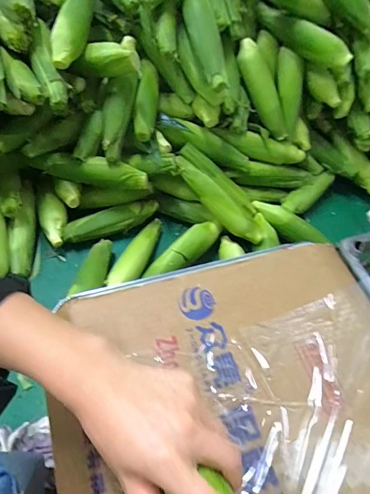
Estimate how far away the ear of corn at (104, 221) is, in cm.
76.1
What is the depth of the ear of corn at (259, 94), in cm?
77.3
